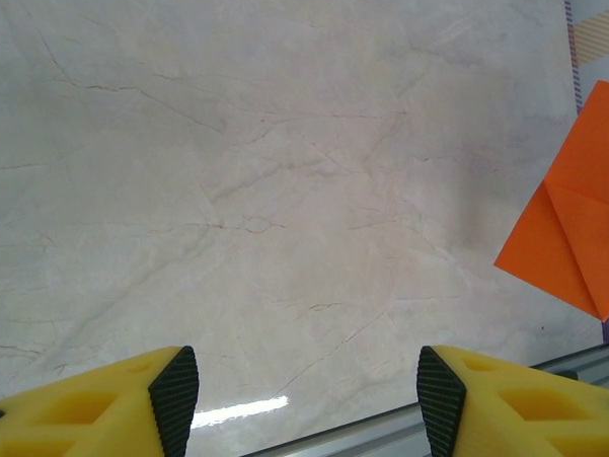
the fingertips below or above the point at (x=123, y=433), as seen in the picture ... above
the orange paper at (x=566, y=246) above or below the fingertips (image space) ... above
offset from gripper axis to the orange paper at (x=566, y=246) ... 23.3 centimetres right and 10.6 centimetres down
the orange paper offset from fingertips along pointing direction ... 23.2 centimetres
